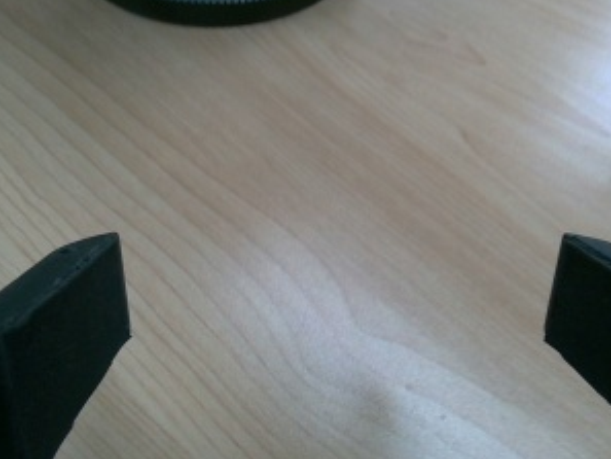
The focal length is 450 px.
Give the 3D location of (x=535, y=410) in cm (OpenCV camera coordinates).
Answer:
(8.3, 6.5, 16.3)

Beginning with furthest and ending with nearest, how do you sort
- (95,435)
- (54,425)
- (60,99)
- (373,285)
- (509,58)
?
(509,58) → (60,99) → (373,285) → (95,435) → (54,425)

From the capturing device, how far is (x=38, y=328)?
6.3 cm

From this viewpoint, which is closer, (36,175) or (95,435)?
(95,435)

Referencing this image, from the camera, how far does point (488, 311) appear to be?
0.178 metres

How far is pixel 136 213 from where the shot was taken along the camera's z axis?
0.188 m

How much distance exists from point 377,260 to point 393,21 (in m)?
0.147

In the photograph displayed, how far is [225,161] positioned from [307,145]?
0.039m

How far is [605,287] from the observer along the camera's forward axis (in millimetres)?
81

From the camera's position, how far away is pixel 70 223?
7.24 inches

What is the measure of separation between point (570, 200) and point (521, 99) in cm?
6.0

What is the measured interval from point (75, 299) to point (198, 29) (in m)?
0.207

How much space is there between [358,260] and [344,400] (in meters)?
0.055

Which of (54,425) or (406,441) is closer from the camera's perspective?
(54,425)

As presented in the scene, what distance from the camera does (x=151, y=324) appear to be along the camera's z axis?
0.549 feet

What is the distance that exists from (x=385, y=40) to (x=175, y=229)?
154mm

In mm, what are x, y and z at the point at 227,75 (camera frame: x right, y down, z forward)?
(-40, -79, 226)

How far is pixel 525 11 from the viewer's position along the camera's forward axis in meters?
0.262

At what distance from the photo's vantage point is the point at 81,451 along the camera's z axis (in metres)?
0.147

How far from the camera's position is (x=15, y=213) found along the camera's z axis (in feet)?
0.605

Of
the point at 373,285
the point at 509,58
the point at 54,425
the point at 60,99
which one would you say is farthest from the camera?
the point at 509,58

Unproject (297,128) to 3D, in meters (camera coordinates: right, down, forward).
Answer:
(-0.004, -0.048, 0.213)
